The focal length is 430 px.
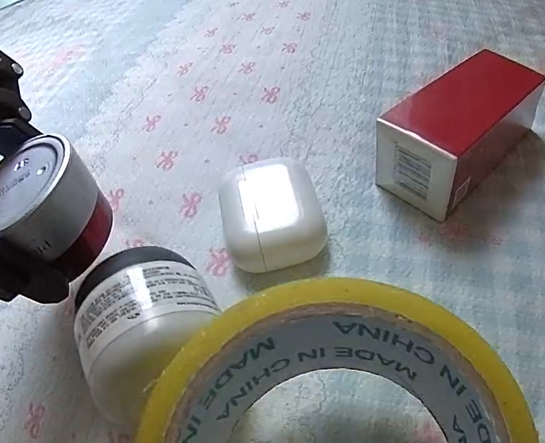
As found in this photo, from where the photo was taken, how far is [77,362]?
0.177 meters

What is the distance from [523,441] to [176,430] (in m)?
0.082

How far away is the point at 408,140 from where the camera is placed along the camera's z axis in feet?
0.587

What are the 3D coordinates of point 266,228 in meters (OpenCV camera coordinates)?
(-0.002, 0.003, 0.181)

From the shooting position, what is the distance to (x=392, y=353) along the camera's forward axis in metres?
0.103

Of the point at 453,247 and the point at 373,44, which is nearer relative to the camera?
the point at 453,247

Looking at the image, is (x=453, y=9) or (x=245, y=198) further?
(x=453, y=9)

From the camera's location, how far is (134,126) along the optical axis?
0.273 metres

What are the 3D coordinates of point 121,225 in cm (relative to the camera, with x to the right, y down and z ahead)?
(-8.1, -0.1, 22.2)

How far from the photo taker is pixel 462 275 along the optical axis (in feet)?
0.561

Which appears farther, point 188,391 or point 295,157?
point 295,157

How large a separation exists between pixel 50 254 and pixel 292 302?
0.116 meters

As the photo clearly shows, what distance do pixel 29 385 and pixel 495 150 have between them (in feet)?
0.831

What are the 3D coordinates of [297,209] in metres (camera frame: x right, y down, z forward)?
(0.011, -0.005, 0.185)

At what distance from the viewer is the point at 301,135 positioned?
0.791 feet

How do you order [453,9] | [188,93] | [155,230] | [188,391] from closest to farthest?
[188,391]
[155,230]
[188,93]
[453,9]

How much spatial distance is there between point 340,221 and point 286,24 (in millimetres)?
215

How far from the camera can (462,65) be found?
0.209m

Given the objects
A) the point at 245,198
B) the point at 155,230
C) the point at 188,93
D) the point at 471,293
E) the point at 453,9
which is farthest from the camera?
the point at 453,9

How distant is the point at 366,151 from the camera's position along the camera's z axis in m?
0.227

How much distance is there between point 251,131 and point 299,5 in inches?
7.34

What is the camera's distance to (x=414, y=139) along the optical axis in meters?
0.176

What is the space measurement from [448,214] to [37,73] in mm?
401
